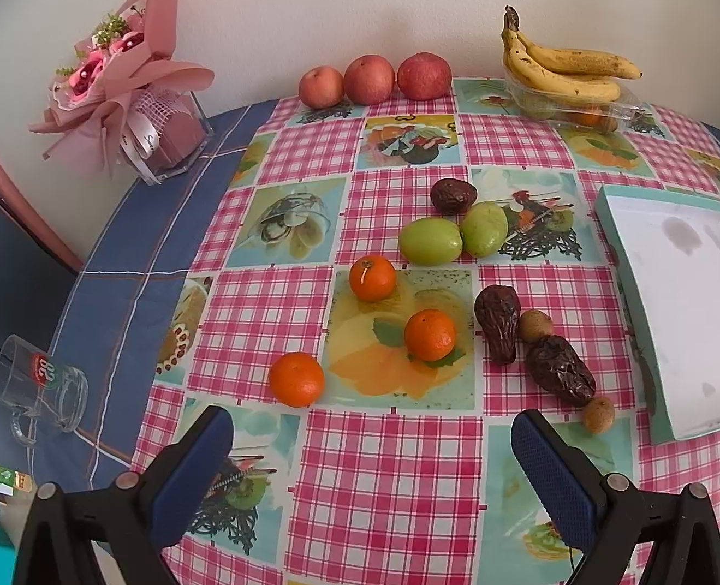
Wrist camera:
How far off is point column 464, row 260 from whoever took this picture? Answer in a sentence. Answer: The camera is separated from point column 464, row 260 by 27.3 cm.
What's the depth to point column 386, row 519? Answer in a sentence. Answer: Point column 386, row 519 appears at a camera distance of 17.9 cm.
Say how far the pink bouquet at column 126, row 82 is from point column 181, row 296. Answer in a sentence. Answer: The distance of the pink bouquet at column 126, row 82 from point column 181, row 296 is about 28.6 cm.
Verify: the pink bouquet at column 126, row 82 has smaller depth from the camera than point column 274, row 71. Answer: Yep.
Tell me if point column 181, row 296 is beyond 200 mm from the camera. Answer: Yep.
